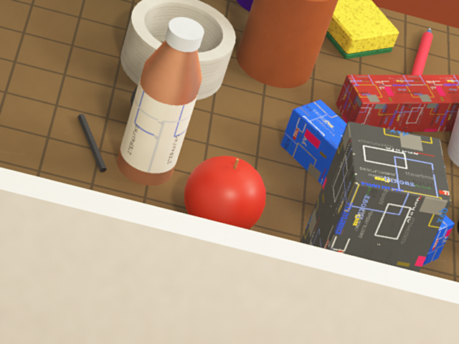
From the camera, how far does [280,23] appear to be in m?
1.621

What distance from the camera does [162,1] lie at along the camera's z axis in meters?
1.641

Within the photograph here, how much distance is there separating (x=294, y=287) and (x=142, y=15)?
0.558 m

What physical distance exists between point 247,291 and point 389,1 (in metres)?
2.254

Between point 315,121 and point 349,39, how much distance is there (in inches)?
7.03

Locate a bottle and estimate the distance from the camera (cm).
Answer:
(163,106), 145.4 cm

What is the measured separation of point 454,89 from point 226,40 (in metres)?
0.231

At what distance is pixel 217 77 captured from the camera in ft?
5.312

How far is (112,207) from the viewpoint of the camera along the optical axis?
1099mm

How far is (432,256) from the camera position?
5.005 feet

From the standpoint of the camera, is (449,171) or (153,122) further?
(449,171)

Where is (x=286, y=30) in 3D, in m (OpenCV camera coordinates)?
(0.053, -0.133, 1.624)

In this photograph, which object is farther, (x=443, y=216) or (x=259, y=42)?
(x=259, y=42)

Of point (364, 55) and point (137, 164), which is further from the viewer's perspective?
point (364, 55)

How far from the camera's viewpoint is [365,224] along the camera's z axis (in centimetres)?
128.6

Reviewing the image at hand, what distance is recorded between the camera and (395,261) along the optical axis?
1312 millimetres

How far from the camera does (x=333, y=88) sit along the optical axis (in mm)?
1689

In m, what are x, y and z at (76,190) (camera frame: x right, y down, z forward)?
(-0.097, 0.012, 1.102)
